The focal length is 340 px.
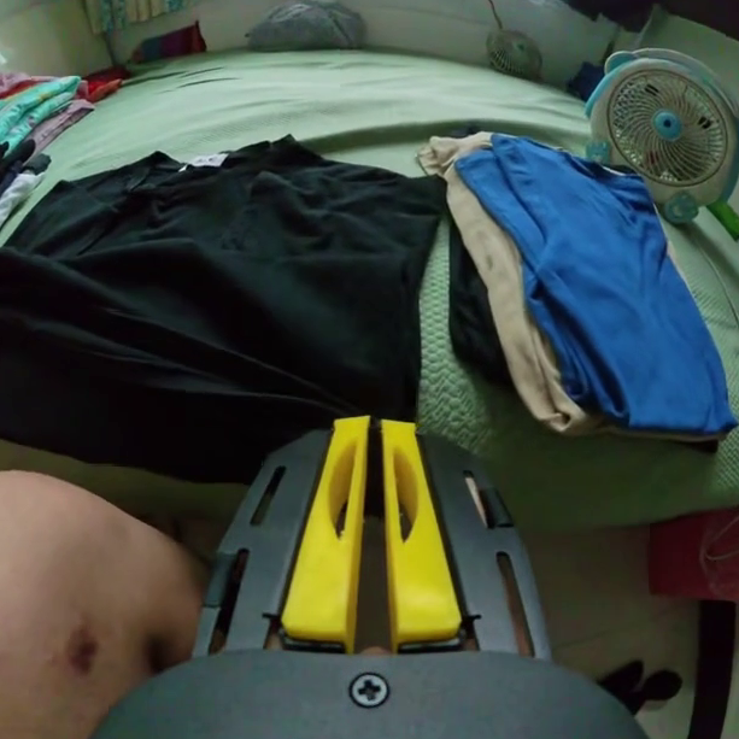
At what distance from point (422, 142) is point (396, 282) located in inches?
11.24

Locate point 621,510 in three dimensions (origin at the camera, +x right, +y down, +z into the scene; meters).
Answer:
(0.223, 0.113, 0.226)

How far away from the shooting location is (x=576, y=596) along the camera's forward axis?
0.527m

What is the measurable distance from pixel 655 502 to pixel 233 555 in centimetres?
34.2

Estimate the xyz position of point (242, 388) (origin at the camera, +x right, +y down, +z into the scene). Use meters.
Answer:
(-0.077, 0.010, 0.197)

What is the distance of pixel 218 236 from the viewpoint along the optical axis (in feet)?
0.914

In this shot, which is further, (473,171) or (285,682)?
(473,171)

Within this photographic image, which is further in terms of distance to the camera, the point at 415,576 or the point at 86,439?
the point at 86,439

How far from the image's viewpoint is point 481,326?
21.0cm

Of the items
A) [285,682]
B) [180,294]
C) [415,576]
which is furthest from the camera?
[180,294]

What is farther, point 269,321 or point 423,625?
point 269,321

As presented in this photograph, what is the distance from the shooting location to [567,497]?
21.7 centimetres

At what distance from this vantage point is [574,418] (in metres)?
0.156

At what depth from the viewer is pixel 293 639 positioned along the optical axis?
2.01 inches

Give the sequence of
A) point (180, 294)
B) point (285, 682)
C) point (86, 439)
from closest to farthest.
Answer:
point (285, 682), point (86, 439), point (180, 294)

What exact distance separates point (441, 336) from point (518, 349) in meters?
0.056

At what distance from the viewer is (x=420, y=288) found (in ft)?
0.812

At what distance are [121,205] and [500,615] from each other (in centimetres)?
46.3

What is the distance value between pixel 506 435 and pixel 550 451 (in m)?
0.037

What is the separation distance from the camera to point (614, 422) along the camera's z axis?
146mm

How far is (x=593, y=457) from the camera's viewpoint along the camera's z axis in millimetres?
208

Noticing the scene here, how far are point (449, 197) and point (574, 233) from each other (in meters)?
0.119

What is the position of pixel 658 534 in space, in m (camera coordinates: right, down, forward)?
(0.711, 0.363, 0.562)
